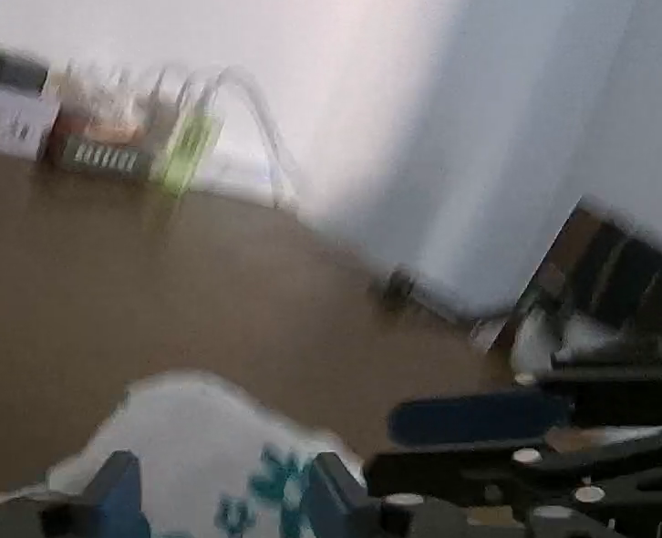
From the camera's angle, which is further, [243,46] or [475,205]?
[475,205]

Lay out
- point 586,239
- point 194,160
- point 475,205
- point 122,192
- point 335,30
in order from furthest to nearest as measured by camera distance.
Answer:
point 475,205 → point 586,239 → point 335,30 → point 194,160 → point 122,192

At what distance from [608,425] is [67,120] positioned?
0.617 metres

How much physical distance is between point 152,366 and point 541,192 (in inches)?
43.14

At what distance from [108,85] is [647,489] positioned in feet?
2.239

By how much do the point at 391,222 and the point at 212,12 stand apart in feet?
1.547

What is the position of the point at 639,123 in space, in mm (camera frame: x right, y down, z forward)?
(615, -285, 1208)

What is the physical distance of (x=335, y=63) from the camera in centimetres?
89.9

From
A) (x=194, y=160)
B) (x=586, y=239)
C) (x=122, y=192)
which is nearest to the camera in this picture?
(x=122, y=192)

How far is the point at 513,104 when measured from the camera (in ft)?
3.757

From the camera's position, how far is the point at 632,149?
1.219 m

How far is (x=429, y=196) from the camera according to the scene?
112.3cm

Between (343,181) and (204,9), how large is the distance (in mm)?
346

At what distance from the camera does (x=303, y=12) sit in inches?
32.85

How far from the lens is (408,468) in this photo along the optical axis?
0.609 ft

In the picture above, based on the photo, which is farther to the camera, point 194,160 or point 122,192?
point 194,160

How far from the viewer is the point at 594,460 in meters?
0.153

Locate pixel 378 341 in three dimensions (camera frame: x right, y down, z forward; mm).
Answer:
(40, 60, 559)

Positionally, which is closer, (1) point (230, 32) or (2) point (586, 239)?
(1) point (230, 32)

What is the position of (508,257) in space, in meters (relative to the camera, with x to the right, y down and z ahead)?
(0.362, -0.025, 1.338)

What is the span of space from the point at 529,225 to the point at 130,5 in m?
0.917

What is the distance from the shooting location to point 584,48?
3.923 feet

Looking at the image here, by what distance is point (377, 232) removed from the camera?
109.2cm
